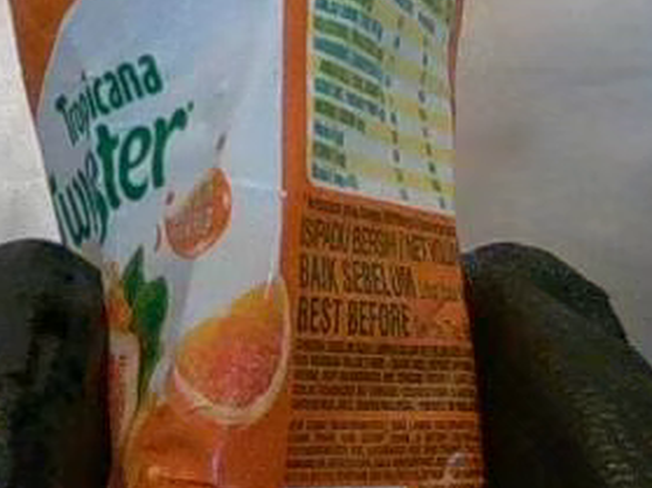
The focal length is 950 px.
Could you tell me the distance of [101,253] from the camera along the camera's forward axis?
0.278ft

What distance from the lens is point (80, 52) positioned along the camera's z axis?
0.289 feet

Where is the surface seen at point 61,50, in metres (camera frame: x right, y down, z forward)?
(-0.026, -0.019, 0.090)

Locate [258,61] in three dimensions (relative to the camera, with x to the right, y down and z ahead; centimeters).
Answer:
(-0.6, -1.5, 7.7)

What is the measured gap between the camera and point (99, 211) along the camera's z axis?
3.36 inches

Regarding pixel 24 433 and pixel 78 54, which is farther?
pixel 78 54

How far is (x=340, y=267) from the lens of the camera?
77mm

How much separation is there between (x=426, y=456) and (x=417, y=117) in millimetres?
29

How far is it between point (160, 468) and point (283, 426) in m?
0.01

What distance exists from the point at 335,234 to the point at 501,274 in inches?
0.77

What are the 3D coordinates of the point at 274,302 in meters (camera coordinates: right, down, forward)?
(-0.004, 0.004, 0.074)

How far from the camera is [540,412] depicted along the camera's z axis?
7.6 centimetres

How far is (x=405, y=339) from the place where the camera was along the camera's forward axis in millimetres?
80

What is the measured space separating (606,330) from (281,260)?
29 millimetres

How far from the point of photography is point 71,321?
78 mm

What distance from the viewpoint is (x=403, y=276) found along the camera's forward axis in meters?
0.08

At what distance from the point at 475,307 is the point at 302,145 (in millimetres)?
25

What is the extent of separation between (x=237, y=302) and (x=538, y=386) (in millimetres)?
24

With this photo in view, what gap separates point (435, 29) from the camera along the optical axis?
91 millimetres
